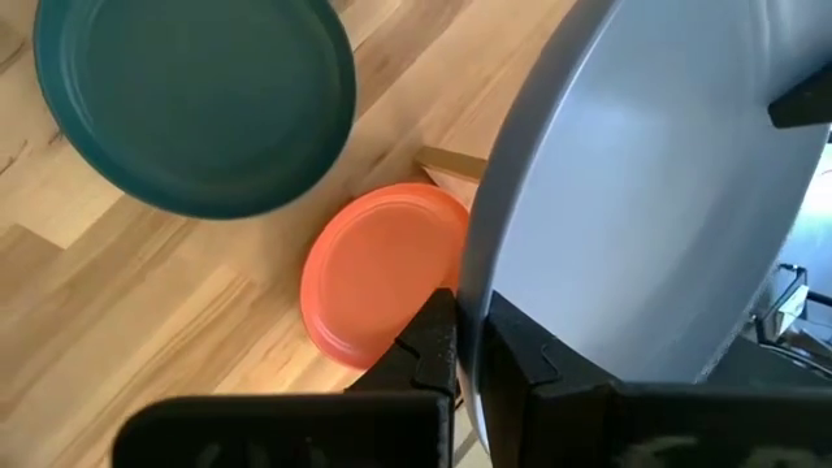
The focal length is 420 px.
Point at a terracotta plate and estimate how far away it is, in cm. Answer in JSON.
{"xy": [384, 271], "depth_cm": 42.8}
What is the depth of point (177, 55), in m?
0.292
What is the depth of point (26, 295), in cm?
29.9
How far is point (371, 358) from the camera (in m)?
0.434
